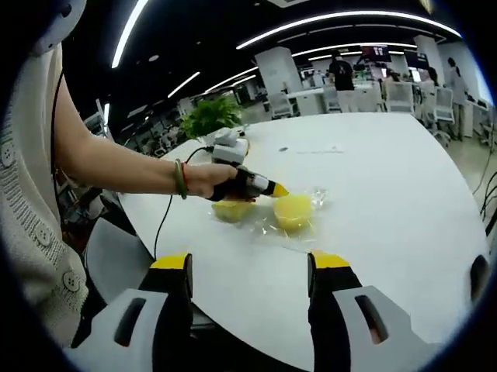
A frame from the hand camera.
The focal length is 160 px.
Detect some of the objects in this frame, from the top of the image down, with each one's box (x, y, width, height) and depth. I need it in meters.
- white office chair: [323, 85, 18, 27]; 2.479 m
- white office chair: [267, 92, 28, 27]; 3.259 m
- green potted plant: [181, 97, 61, 48]; 0.837 m
- clear plastic wrapper: [211, 188, 117, 65]; 0.303 m
- yellow cup: [273, 195, 39, 36]; 0.298 m
- yellow cup: [212, 201, 41, 22]; 0.393 m

